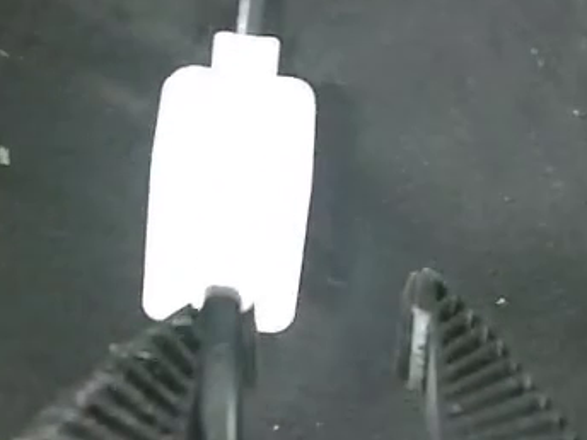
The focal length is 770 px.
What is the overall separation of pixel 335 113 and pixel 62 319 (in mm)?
78

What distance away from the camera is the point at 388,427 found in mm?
187

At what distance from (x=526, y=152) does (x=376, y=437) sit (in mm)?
77

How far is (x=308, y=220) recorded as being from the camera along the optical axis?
16.9 centimetres

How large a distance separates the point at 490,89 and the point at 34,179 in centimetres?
9.8

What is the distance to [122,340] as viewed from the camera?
17.9 cm

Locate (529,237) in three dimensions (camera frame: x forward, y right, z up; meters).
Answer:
(0.169, 0.052, -0.004)

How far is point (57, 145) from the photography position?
164mm

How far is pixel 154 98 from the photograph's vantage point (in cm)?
16.0

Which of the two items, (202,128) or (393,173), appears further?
(393,173)

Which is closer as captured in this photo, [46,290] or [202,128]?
[202,128]

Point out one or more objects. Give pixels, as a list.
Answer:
- white two-prong plug [231,198]

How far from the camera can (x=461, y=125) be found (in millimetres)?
161

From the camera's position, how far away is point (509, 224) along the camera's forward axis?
0.168 meters

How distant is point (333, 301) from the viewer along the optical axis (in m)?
0.176

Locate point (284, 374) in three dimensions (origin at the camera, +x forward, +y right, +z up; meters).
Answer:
(0.183, -0.002, -0.036)

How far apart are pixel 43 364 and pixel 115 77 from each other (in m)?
0.070
